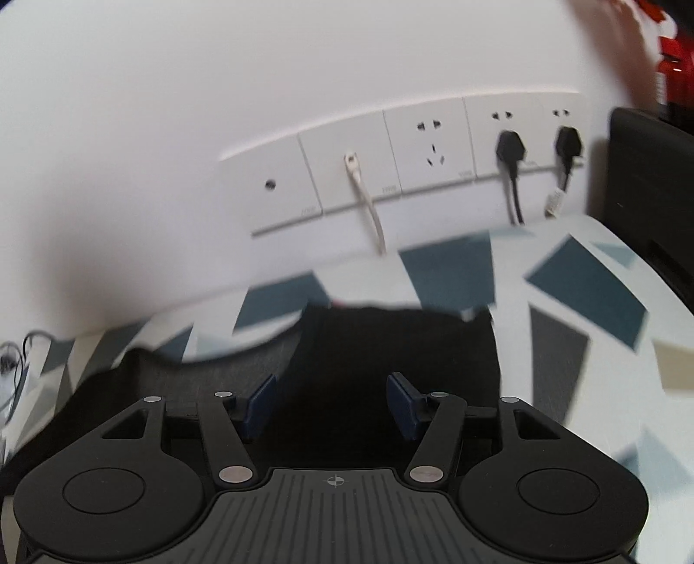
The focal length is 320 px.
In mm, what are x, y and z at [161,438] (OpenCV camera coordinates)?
(-41, 32, 67)

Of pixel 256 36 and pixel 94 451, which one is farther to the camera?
pixel 256 36

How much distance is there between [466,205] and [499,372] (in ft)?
0.68

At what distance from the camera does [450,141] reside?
28.7 centimetres

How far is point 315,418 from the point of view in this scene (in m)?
0.20

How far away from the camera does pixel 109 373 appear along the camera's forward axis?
1.013 feet

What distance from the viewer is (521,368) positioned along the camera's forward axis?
0.649 feet

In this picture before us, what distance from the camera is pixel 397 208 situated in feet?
1.10

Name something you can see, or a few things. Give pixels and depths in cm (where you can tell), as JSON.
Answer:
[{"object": "white cable", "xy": [368, 204]}, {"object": "black box", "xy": [650, 195]}, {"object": "garment", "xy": [390, 347], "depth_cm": 23.6}]

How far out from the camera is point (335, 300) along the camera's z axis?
318 mm

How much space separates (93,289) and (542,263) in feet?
1.88

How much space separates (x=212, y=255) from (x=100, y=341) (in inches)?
9.80

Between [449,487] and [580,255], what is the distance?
1.050 ft

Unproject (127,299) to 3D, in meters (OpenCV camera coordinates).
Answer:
(-0.294, -0.010, 0.407)

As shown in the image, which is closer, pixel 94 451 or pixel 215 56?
pixel 94 451

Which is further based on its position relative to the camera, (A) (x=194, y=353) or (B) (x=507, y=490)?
(A) (x=194, y=353)

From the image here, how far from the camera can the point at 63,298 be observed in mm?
405

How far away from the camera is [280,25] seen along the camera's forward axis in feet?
0.73
